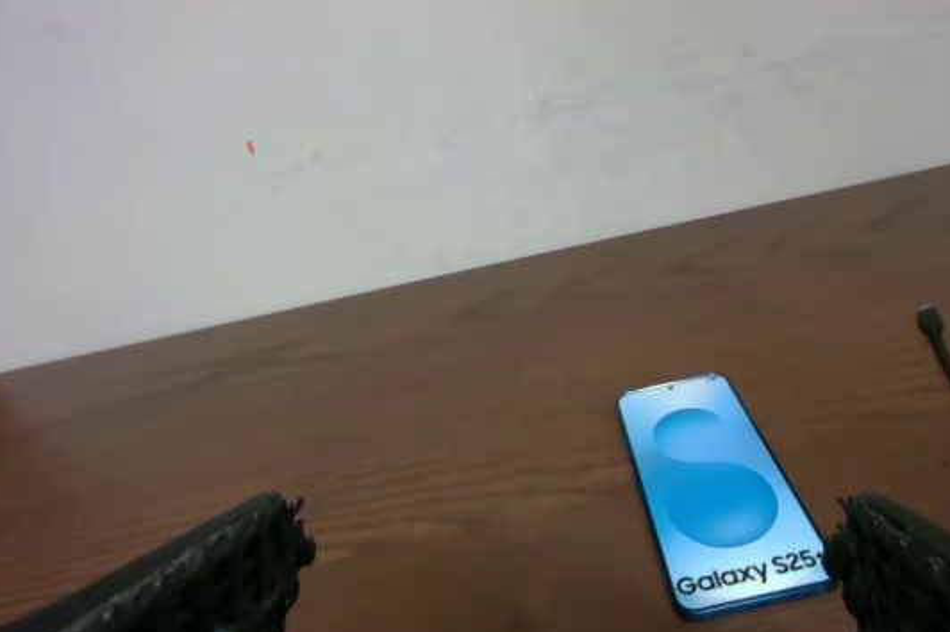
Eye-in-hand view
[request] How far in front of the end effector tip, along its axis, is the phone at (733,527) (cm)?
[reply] 13.4 centimeters
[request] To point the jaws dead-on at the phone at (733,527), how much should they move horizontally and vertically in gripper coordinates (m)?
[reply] right by 0.082 meters, then down by 0.137 meters
